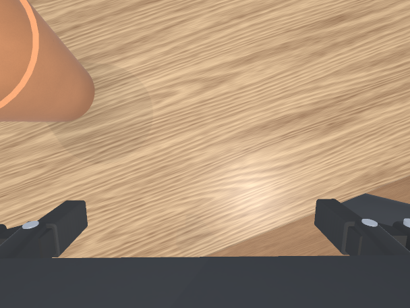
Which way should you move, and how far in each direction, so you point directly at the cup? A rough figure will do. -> 3 in to the left; 3 in up
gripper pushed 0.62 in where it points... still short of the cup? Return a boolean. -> true
